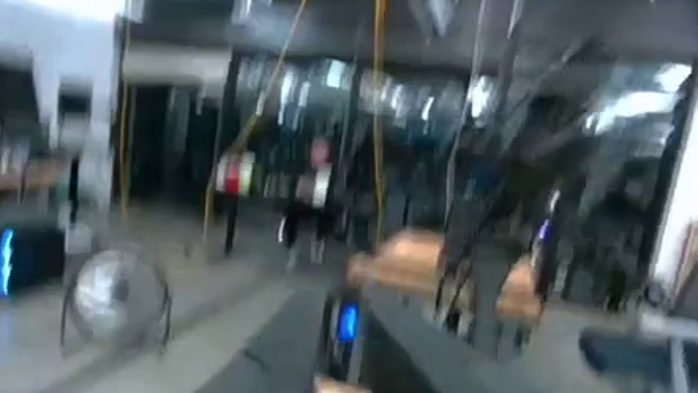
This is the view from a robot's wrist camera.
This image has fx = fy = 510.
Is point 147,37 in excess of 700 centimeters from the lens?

No

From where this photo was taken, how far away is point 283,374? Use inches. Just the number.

2.6

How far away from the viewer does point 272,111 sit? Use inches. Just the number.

168.2

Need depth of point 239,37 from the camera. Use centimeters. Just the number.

421.5

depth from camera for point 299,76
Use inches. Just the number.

167.8

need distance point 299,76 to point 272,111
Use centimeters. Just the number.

35.9

